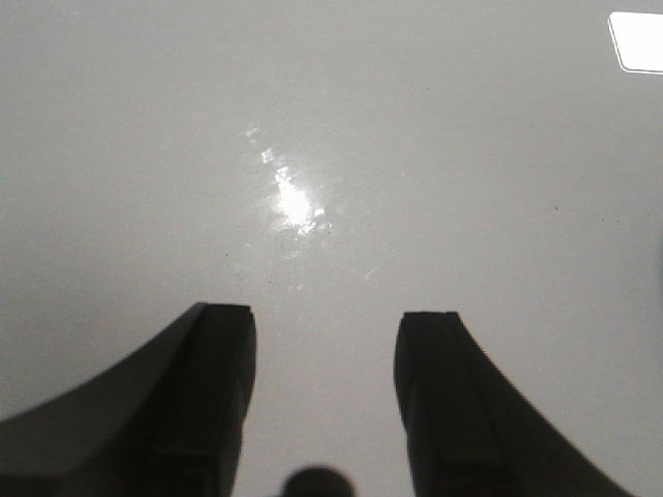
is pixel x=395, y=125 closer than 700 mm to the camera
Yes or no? Yes.
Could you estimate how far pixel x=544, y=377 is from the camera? Approximately 311 mm.
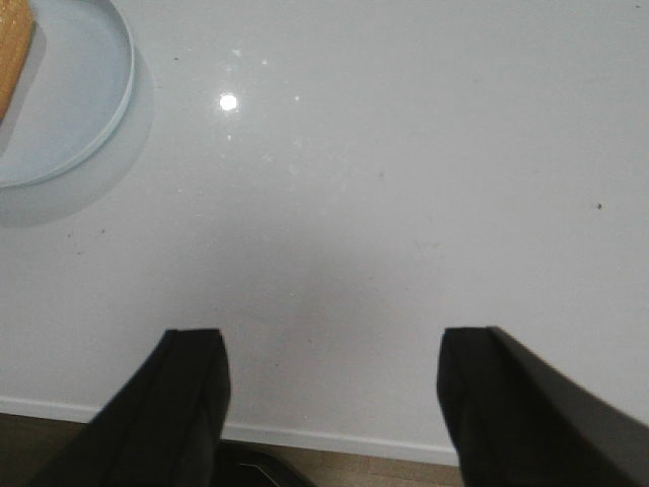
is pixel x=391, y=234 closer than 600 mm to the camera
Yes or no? Yes.
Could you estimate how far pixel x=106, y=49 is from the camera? Approximately 393 mm.
